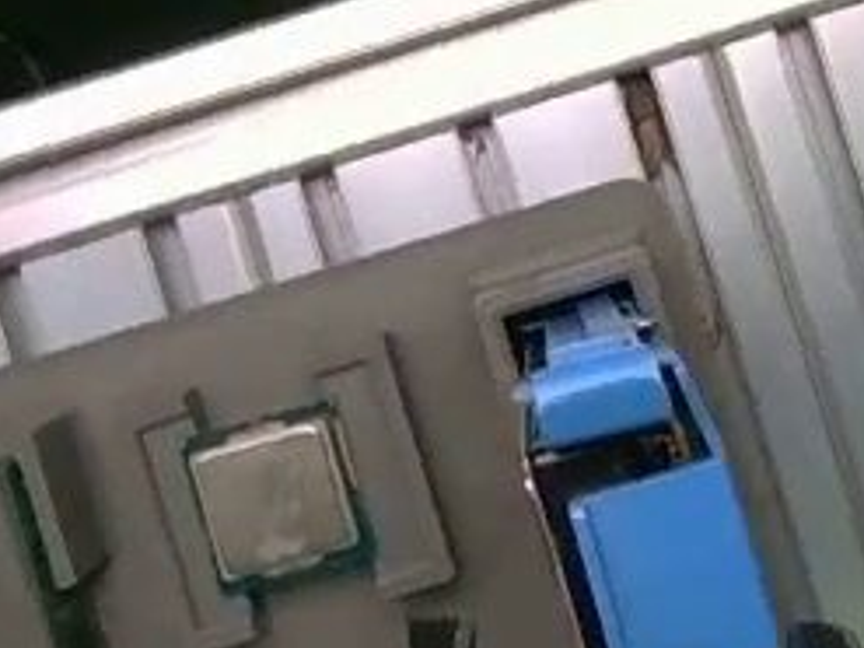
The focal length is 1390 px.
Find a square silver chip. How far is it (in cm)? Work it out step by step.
Location: (278, 502)
Opposite edges: (203, 520), (348, 481)
Span in pixels = √((348 − 203)² + (520 − 481)²) = 150 px
Physical span ≈ 3.4 cm
Distance from the camera = focal length × physical span / span in pixels = 1390 × 3.4 / 150 = 31.5 cm
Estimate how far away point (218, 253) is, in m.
0.33
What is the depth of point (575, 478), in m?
0.18
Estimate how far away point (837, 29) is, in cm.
33.3
